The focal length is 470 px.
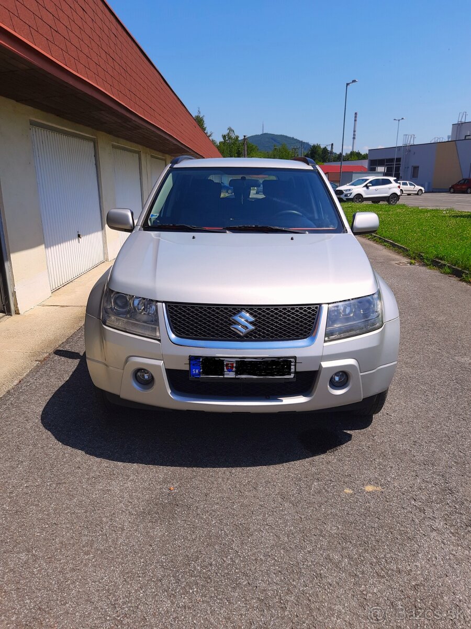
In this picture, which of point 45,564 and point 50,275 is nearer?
point 45,564

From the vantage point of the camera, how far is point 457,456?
3.06 m

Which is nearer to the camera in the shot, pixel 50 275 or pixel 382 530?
pixel 382 530

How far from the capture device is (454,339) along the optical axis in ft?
17.7

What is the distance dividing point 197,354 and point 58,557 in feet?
3.87

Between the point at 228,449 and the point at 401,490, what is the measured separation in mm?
1066

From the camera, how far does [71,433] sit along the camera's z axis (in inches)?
129

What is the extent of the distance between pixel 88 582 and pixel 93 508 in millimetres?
503

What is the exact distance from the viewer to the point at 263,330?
2.71 meters

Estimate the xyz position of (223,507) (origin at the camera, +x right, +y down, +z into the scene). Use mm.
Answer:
(-66, 1034, 2541)

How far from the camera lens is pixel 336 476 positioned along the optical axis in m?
2.84

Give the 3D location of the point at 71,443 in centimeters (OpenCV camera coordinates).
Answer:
(-109, 86, 314)

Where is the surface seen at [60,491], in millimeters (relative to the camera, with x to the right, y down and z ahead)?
(-978, 990, 2654)

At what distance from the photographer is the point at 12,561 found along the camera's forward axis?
2.16 metres

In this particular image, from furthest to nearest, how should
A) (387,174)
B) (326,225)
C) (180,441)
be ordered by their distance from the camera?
(387,174) > (326,225) > (180,441)

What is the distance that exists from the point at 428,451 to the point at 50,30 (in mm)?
5629

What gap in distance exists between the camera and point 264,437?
3234 mm

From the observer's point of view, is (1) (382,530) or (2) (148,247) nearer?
(1) (382,530)

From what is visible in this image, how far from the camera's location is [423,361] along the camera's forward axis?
4.69 meters

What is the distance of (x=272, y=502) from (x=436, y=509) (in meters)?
0.88

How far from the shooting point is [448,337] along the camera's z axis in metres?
5.47

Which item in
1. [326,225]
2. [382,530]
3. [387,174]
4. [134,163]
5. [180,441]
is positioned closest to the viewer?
[382,530]

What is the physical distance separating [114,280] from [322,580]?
78.6 inches
